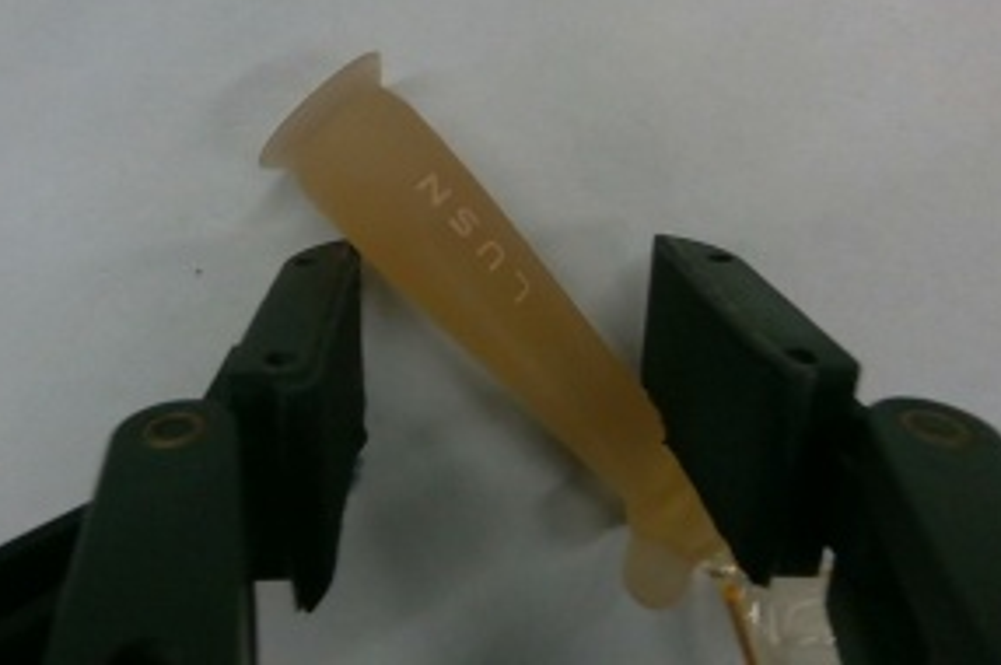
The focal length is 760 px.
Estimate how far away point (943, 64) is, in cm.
11.2
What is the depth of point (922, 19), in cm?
11.2
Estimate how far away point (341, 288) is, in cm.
8.3
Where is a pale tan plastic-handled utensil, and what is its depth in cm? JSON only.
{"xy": [386, 180], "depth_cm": 8.7}
